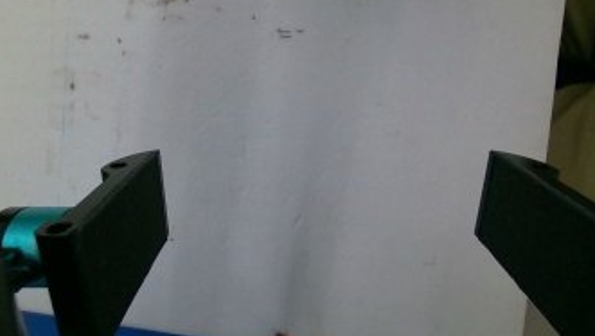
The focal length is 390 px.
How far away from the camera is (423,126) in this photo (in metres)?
0.239

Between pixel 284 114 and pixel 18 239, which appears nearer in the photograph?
pixel 18 239

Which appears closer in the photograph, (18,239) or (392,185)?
(18,239)

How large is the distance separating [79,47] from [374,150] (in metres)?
0.196

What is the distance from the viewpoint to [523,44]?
234mm

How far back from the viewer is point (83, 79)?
24.3cm

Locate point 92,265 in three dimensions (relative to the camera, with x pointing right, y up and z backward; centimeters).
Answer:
(-3.8, -1.8, -7.0)

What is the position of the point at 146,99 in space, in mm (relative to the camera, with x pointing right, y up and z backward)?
(-95, 43, -242)

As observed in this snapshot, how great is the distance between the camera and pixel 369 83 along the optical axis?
238mm

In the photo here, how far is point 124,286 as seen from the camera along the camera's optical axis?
8.2 cm

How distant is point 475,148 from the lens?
239mm

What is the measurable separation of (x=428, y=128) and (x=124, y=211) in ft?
0.649

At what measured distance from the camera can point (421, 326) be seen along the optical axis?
0.248 meters

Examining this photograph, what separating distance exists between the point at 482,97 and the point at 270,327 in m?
0.195

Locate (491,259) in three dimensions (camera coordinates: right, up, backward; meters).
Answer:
(0.120, -0.057, -0.243)

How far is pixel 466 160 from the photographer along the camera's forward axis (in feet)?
0.786

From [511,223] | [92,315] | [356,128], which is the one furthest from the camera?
[356,128]

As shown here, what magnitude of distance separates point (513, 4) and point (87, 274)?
260mm

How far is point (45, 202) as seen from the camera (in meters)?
0.249

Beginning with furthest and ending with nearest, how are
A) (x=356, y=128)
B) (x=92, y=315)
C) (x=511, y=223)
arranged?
1. (x=356, y=128)
2. (x=511, y=223)
3. (x=92, y=315)

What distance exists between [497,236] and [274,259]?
16.6cm

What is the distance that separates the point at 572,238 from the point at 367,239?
0.563 feet

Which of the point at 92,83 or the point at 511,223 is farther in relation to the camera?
the point at 92,83
